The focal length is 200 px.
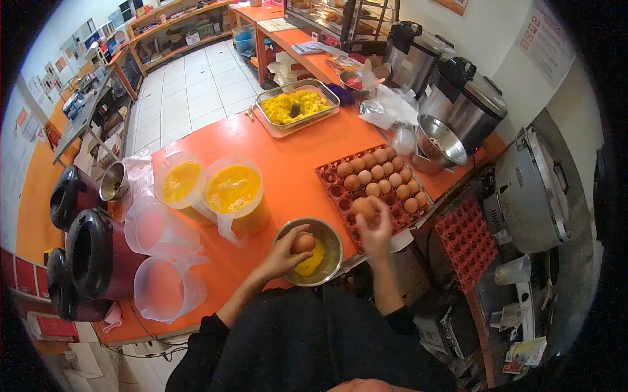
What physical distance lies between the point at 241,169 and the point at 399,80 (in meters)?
0.912

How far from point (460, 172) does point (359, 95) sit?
23.09 inches

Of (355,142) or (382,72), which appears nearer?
(355,142)

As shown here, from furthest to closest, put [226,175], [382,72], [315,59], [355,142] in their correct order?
[315,59], [382,72], [355,142], [226,175]

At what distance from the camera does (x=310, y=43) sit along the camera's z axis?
102.7 cm

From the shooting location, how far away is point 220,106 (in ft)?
6.281

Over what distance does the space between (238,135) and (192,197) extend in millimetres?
1383

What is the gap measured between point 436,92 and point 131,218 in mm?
1121

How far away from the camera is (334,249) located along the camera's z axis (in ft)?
1.700

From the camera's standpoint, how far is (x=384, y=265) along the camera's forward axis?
1.239 feet

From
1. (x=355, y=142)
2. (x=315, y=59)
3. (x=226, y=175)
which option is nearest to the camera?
(x=226, y=175)

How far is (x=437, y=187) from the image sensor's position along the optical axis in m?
0.675

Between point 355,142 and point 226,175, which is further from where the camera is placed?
point 355,142

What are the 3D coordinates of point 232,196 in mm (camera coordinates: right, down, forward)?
(-146, 3, 400)

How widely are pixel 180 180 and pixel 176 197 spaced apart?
0.041 m

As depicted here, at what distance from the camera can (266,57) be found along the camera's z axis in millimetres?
1700

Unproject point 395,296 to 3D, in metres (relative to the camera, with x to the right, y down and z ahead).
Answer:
(0.211, 0.231, 0.379)

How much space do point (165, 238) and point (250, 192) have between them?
0.691 ft

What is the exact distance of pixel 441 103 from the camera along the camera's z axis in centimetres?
61.1

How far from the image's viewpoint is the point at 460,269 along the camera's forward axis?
51.1 centimetres

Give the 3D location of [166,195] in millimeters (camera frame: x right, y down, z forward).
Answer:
(-320, 0, 395)

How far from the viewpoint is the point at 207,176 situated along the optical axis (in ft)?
1.350
